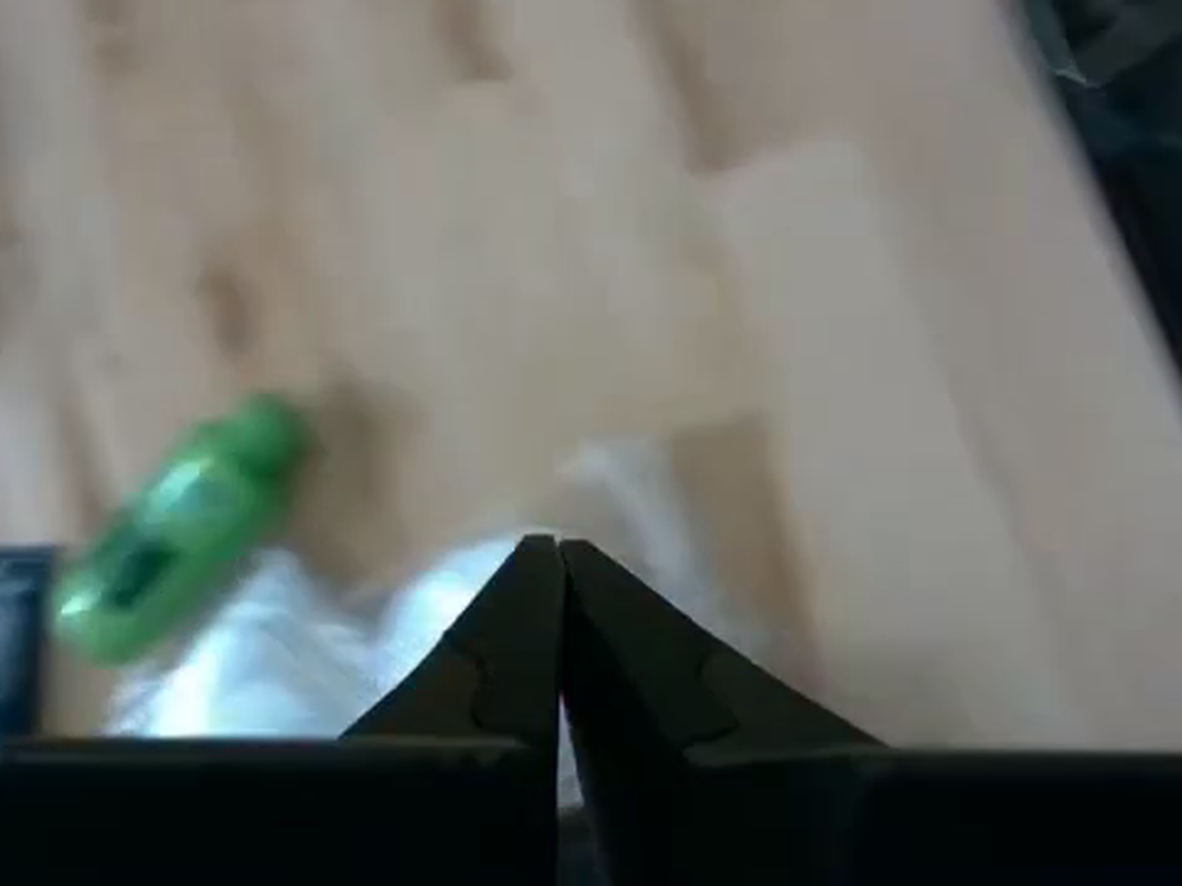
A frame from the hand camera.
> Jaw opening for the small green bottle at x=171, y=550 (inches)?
I'd say 1.4 inches.
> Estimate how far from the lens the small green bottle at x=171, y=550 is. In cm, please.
Somewhere near 24.7 centimeters.
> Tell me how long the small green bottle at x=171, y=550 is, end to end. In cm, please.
About 10.3 centimeters, I think.
